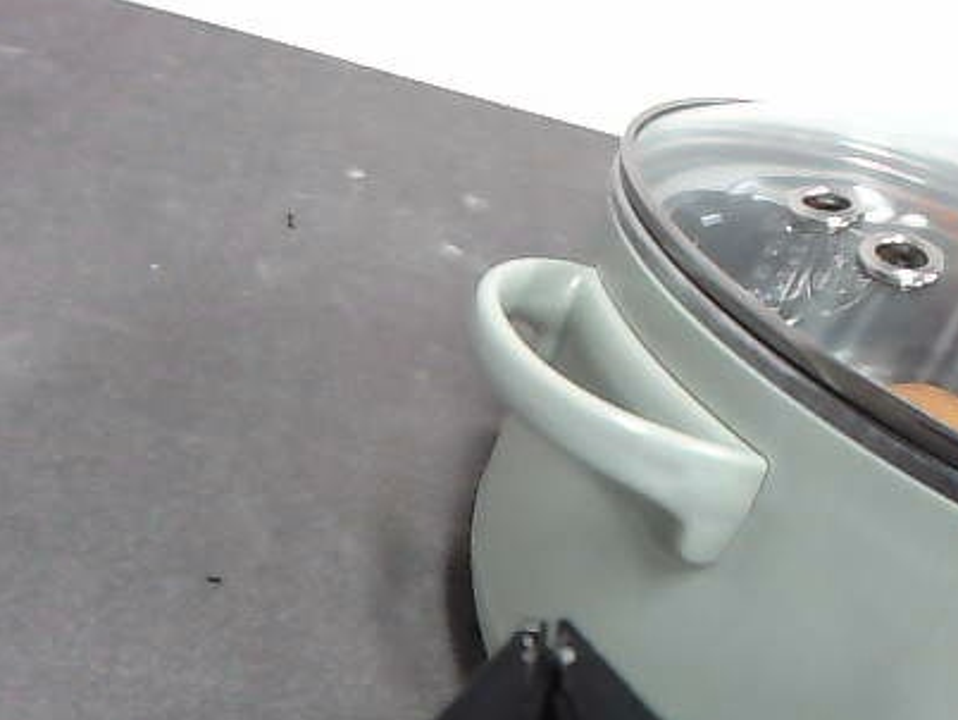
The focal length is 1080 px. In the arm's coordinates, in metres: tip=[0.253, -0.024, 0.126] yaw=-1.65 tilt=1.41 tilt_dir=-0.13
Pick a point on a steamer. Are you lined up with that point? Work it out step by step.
Steamer: pixel (840, 628)
Spot straight below the gripper: below the picture
Gap right in the picture ≈ 0.060 m
Gap up in the picture ≈ 0.048 m
Picture right, in the arm's axes = (cos(yaw), sin(yaw)) = (cos(-1.65), sin(-1.65)) = (-0.079, -0.997)
Picture up, in the arm's axes = (-sin(yaw), cos(yaw)) = (0.997, -0.079)
Move = gap right · picture right + gap up · picture up = 0.060 · (-0.079, -0.997) + 0.048 · (0.997, -0.079) = (0.043, -0.064) m
Goal = tip + move = (0.253, -0.024) + (0.043, -0.064) = (0.296, -0.088) m
Distance to move = √(0.043² + (-0.064)²) = 0.077 m
Lined up (within 0.02 m)? 0.077 ≥ 0.02, so no
